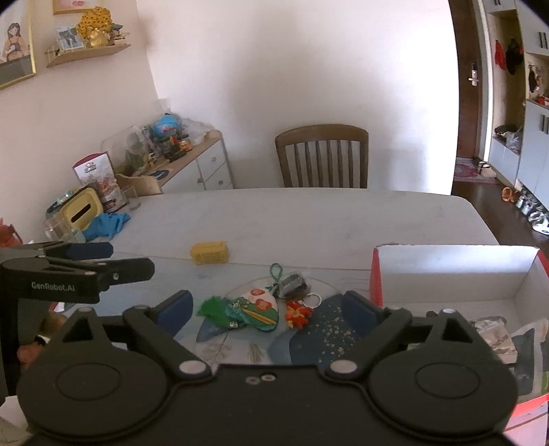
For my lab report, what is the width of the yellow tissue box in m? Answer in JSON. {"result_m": 0.043}
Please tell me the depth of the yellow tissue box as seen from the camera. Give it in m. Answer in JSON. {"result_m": 0.486}
